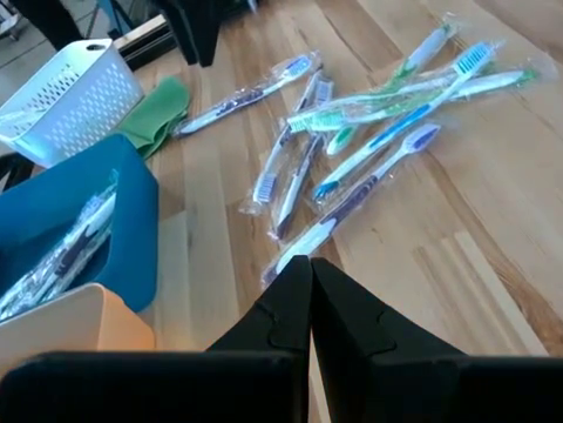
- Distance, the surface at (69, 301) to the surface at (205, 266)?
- About 4.3 in, straight-line.
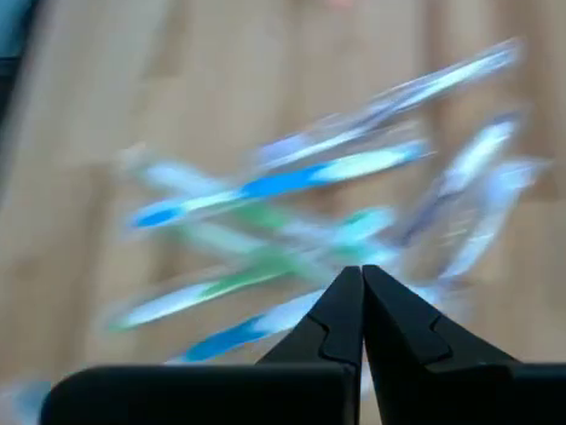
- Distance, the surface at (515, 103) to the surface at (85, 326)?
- About 12.3 in, straight-line.
